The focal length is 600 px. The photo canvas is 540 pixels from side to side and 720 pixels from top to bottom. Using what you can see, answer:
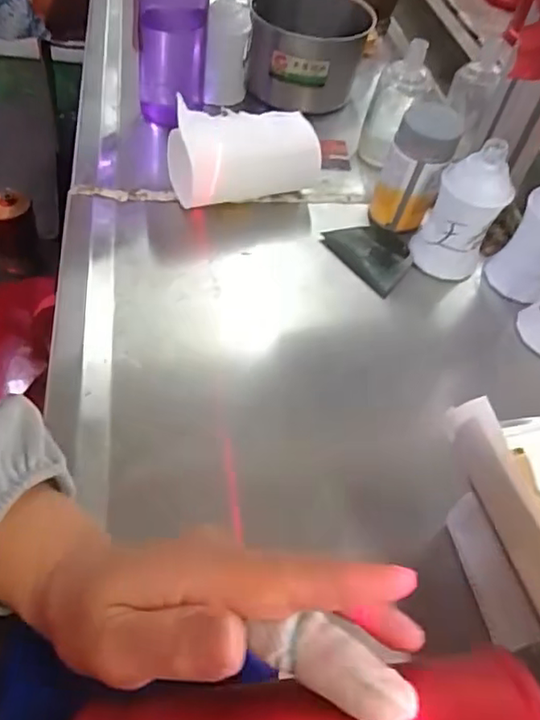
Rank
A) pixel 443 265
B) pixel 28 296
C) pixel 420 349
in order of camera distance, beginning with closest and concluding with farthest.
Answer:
pixel 443 265, pixel 420 349, pixel 28 296

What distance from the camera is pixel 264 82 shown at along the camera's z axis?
2.134ft

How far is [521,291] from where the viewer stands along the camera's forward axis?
1.776 ft

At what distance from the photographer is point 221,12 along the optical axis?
58.9cm

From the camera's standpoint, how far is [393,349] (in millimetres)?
603

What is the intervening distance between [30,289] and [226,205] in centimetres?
39.1

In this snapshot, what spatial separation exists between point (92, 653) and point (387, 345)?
1.411 feet

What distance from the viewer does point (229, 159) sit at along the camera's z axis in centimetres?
54.8

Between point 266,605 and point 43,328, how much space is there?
27.94 inches

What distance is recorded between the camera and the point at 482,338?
574mm

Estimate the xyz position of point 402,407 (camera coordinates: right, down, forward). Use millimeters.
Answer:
(130, 45, 627)

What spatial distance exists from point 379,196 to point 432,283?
0.093 metres

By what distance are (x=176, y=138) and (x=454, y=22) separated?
0.518 metres

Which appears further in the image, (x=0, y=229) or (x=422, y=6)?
(x=0, y=229)

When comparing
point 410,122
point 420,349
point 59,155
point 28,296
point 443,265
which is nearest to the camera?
point 410,122

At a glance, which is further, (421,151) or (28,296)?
(28,296)

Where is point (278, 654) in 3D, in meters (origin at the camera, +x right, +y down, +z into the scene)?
(0.002, 0.103, 0.226)

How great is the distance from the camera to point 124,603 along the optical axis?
233 mm

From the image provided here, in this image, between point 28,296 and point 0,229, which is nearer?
point 28,296

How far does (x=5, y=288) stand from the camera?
2.649 ft

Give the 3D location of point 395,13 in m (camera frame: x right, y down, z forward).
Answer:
(0.181, -0.506, 0.853)

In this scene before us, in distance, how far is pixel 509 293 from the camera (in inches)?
21.66

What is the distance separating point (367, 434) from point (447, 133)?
304 mm
